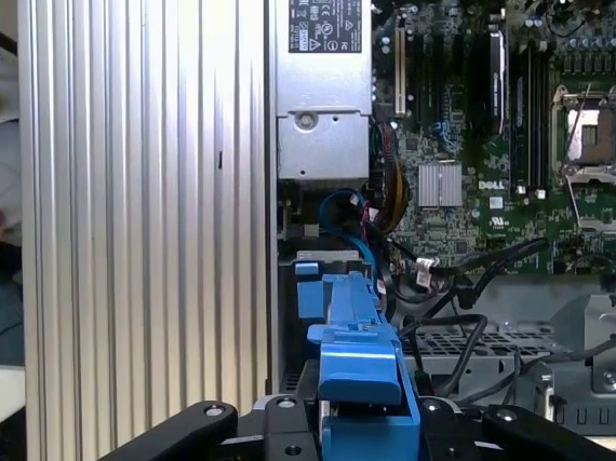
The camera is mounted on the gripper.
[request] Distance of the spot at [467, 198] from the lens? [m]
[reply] 0.433
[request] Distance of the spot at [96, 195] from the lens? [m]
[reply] 0.464
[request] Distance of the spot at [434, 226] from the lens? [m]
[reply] 0.434
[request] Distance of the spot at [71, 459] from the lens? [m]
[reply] 0.464
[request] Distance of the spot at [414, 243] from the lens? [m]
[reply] 0.434
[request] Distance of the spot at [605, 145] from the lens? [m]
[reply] 0.426
